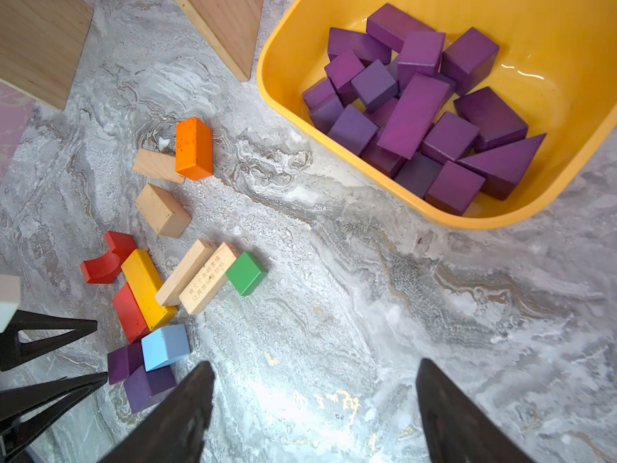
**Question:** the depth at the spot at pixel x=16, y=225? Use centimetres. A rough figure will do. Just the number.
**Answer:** 44

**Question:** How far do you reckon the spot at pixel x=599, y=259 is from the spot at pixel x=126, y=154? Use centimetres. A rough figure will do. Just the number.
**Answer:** 52

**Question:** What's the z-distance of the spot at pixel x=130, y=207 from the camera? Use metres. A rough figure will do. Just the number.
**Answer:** 0.35

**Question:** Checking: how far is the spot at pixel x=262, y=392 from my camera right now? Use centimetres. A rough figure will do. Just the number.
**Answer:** 24

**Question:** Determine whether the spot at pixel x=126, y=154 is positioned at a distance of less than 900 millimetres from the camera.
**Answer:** yes

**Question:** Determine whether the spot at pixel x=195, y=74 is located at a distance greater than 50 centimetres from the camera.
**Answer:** no

